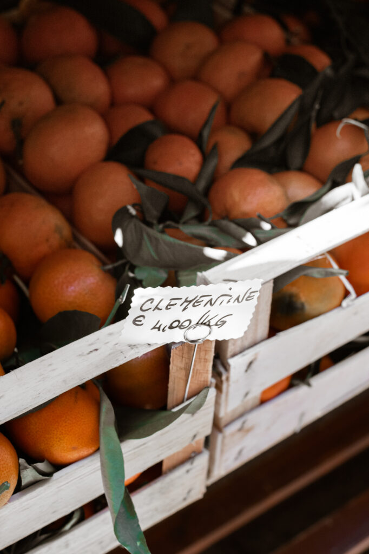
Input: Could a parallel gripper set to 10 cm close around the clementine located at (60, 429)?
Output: yes
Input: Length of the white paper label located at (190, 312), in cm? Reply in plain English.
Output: The longest measurement of the white paper label located at (190, 312) is around 7.9 cm.
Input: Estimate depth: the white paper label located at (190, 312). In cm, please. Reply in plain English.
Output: The picture puts the white paper label located at (190, 312) at a depth of 45.9 cm.
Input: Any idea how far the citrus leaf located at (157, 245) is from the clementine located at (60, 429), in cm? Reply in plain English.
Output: Taking depth into account, the citrus leaf located at (157, 245) and the clementine located at (60, 429) are 15.8 cm apart.
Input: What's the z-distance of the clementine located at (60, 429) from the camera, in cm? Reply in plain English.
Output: The depth of the clementine located at (60, 429) is 49.0 cm.
